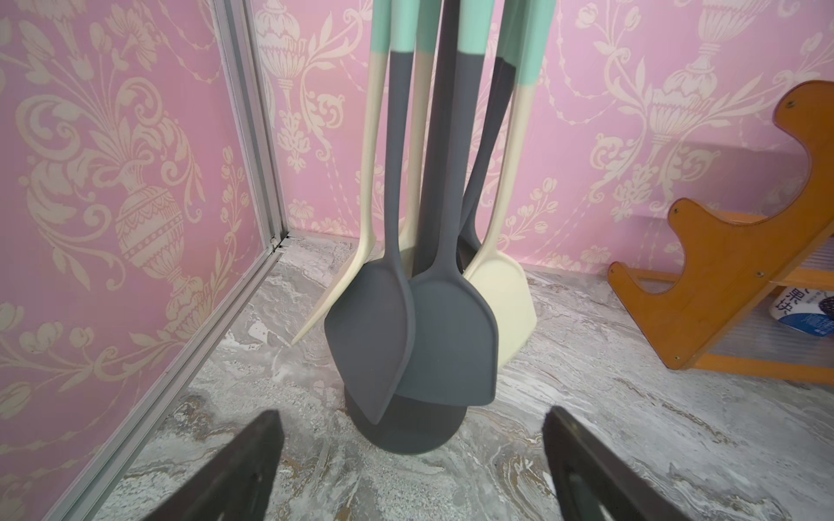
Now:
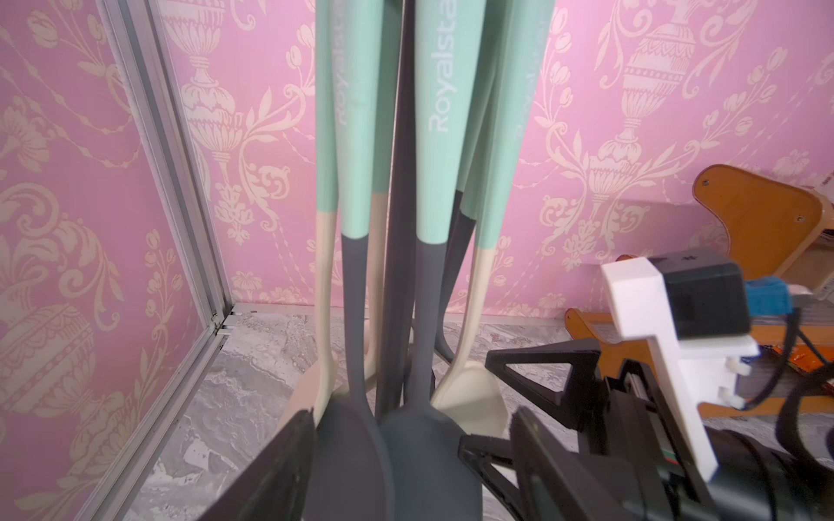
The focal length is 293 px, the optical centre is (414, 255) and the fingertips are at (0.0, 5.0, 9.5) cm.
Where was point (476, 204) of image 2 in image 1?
[517, 50]
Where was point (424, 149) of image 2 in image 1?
out of view
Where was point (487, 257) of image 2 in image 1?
[526, 95]
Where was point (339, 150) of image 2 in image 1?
out of view
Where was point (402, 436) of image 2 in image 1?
[429, 294]
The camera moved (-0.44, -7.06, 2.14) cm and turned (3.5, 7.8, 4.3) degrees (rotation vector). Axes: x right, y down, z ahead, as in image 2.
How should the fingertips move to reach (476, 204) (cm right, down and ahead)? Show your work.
Match in image 1: (517, 50)
Lens distortion: small
Without the rotation = (517, 50) rotated by (-3.5, -7.8, -4.3) degrees = (457, 77)
Parallax in y = 77 - 204 = -127 px
Pixels from centre = 77 - 255 = -178 px
Depth = (focal length * move down - pixels from centre * move ahead) / parallax = (293 * (-7.06) - (-178) * 2.14) / (-127) = (-2068.58 - (-380.92)) / (-127) = -1687.66 / (-127) = 13.3 cm
Right of the camera = (x - centre x) * depth / focal length = (476 - 414) * 13.3 / 293 = 2.8 cm
Down from the camera = (y - centre y) * depth / focal length = (204 - 255) * 13.3 / 293 = -2.3 cm
Offset = (right, down, depth) - fingertips = (2.8, -2.3, 13.3) - (0.0, 5.0, 9.5) = (2.8, -7.3, 3.8) cm
Between the fingers? no
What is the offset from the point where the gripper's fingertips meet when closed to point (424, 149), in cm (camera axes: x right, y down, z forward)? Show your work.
Match in image 1: out of view, so can't triangulate
Depth ≈ 9.5 cm
Right of the camera ≈ 0.3 cm
Down from the camera ≈ -3.2 cm
Offset = (right, down, depth) - fingertips = (0.3, -3.2, 9.5) - (0.0, 5.0, 9.5) = (0.3, -8.2, 0.0) cm
Between the fingers? no
